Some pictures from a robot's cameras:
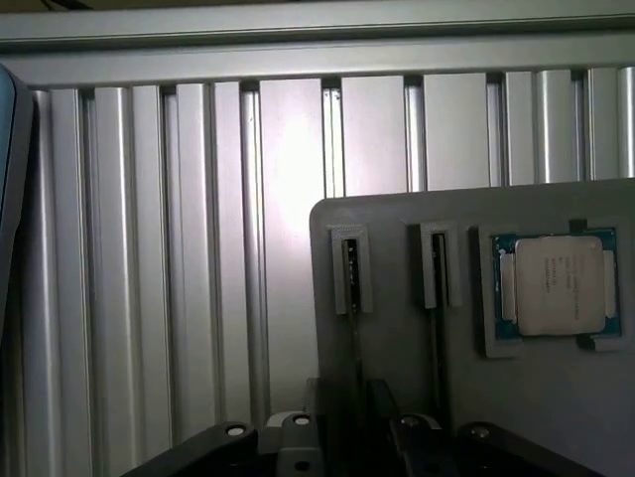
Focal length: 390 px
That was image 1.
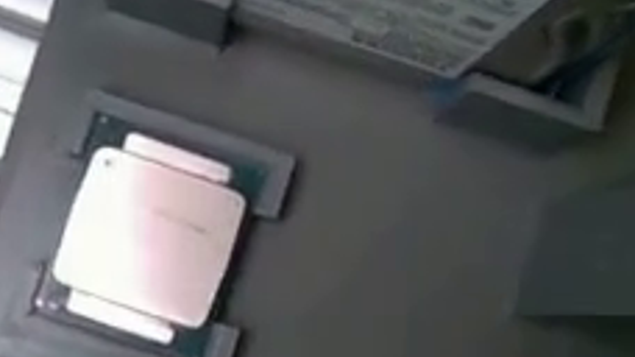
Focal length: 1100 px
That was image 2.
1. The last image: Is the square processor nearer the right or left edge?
left
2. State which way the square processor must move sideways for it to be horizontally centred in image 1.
left
